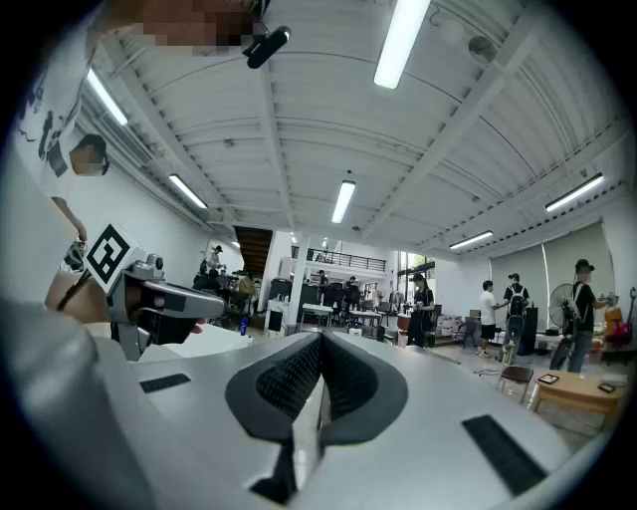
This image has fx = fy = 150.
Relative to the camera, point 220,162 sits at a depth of 7 feet.
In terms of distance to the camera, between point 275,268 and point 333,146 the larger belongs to point 275,268.
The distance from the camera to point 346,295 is 14 feet.
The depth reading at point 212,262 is 14 feet.
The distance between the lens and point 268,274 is 14 feet.
